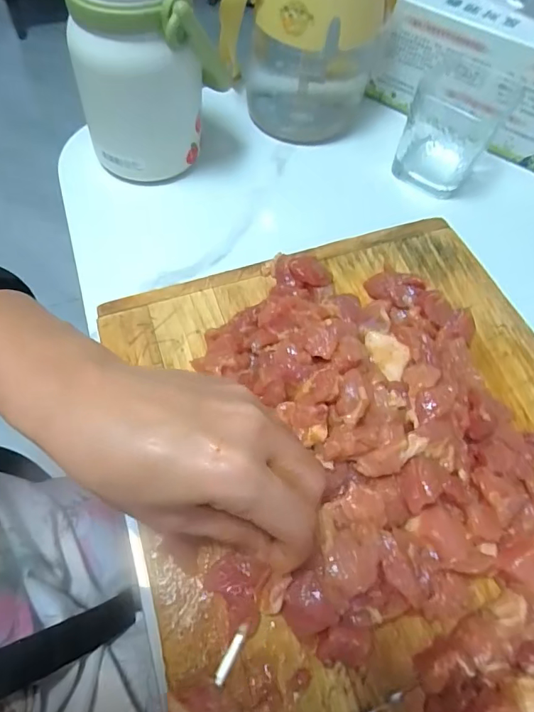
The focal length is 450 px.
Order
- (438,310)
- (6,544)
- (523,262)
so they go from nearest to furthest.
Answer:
(438,310)
(6,544)
(523,262)

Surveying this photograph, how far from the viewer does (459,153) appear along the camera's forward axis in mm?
439

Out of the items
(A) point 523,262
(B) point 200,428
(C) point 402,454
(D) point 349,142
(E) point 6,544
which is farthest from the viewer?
(A) point 523,262

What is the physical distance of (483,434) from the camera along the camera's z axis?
257mm

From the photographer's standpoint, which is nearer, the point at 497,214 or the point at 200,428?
the point at 200,428

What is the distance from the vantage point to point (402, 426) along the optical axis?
23.9cm

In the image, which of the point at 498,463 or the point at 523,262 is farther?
the point at 523,262

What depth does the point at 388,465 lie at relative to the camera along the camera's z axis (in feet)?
0.758

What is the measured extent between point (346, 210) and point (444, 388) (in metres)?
0.286

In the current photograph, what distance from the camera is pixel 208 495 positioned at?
16.8cm

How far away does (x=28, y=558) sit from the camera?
37.6cm

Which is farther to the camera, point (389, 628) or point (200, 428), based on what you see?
point (389, 628)

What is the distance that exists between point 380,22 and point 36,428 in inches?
16.89

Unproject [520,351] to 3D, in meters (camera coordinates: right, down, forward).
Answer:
(0.163, -0.003, 0.316)

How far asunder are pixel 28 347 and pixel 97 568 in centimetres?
32.7

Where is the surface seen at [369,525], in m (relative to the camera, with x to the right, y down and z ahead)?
(0.048, 0.083, 0.230)

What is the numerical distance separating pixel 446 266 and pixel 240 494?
25.3 centimetres

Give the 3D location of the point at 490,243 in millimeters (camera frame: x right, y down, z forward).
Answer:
(223, -115, 485)

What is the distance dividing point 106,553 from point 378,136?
19.07 inches

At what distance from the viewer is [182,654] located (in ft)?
0.686

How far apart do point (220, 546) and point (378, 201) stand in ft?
1.212

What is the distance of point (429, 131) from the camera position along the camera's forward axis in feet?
1.409

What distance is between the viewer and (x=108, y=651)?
399 millimetres
